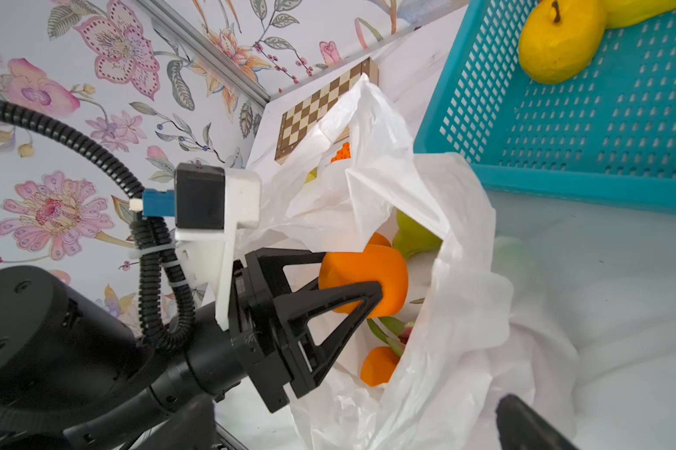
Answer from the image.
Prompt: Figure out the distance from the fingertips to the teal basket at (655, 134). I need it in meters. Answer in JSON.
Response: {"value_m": 0.36}

